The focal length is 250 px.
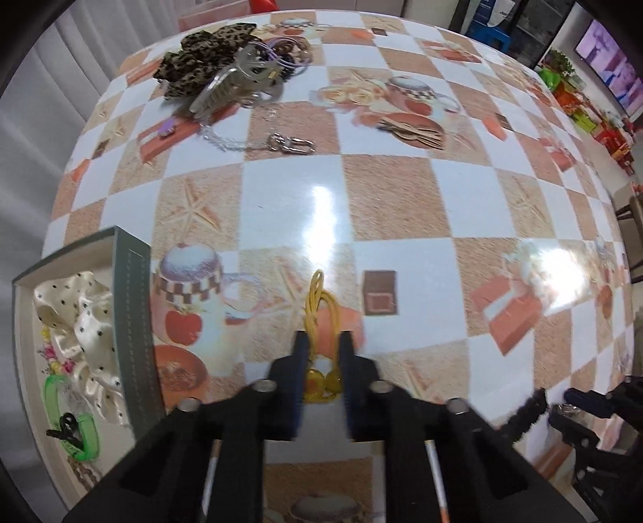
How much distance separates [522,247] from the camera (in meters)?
0.147

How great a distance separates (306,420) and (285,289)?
0.074 m

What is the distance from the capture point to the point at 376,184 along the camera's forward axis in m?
0.151

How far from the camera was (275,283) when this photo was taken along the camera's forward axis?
13.5 centimetres

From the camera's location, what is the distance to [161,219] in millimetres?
142

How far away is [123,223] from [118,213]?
0.015 metres

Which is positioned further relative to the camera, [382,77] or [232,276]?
[382,77]

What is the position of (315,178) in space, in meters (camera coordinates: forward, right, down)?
(0.150, -0.005, -0.061)

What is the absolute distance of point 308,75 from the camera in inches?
6.98

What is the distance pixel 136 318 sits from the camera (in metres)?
0.111

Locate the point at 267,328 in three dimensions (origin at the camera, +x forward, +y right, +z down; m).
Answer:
(0.130, -0.030, 0.029)

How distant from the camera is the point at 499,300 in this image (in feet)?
0.451

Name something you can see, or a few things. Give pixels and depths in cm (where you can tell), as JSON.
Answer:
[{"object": "grey jewelry box", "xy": [133, 306], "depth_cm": 11.0}, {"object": "yellow hair tie", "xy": [320, 310]}, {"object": "green clip", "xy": [76, 427]}, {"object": "cream polka-dot scrunchie", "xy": [80, 318]}, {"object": "leopard-print scrunchie", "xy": [205, 56]}, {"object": "clasp", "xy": [289, 143], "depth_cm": 15.7}]

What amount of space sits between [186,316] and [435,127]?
0.233m

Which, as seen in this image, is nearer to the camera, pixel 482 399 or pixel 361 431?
pixel 361 431

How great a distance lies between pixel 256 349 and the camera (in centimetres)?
12.7

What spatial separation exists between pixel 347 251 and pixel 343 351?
0.059 m

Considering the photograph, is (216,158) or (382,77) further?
(382,77)
